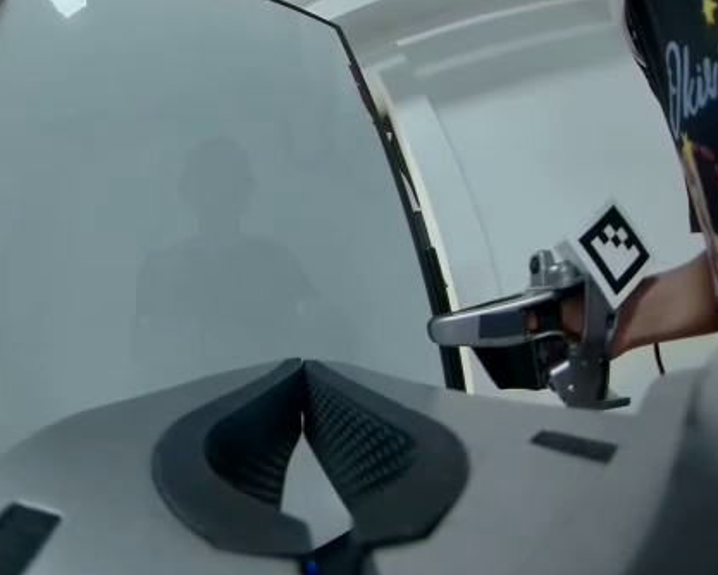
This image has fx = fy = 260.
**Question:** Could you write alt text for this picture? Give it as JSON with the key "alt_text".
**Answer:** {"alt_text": "View from a gripper with dark textured fingers, facing a glossy pale panel with a faint reflection of a person, while an arm at the right is beside a metal device bearing a black-and-white marker."}

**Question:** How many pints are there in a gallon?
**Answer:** 8 pints

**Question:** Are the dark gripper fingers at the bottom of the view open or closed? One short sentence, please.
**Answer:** The gripper is closed, with its fingertips touching.

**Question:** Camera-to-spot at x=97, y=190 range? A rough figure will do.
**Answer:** 0.14 metres

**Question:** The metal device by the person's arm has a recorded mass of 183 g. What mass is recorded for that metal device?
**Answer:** 183 g

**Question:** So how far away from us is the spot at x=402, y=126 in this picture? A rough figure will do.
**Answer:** 0.70 metres

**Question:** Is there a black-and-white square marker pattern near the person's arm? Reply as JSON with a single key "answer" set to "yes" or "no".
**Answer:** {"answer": "yes"}

